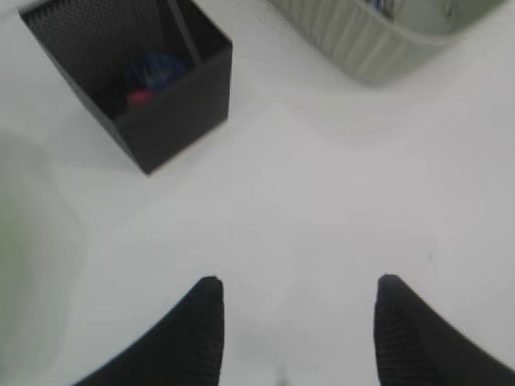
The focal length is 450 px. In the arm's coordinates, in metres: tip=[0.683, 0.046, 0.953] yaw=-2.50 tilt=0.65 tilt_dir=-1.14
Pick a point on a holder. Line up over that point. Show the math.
Holder: pixel (138, 73)
Going straight down, the gripper lands at: (252, 309)
Gap right in the image ≈ -0.079 m
Gap up in the image ≈ 0.141 m
Image right, in the arm's axes = (cos(yaw), sin(yaw)) = (cos(-2.50), sin(-2.50)) = (-0.801, -0.598)
Image up, in the arm's axes = (-sin(yaw), cos(yaw)) = (0.598, -0.801)
Move = gap right · image right + gap up · image up = -0.079 · (-0.801, -0.598) + 0.141 · (0.598, -0.801) = (0.148, -0.066) m
Goal = tip + move = (0.683, 0.046) + (0.148, -0.066) = (0.831, -0.020) m
Distance to move = √(0.148² + (-0.066)²) = 0.162 m
Already lined up (within 0.02 m)? 0.162 ≥ 0.02, so no
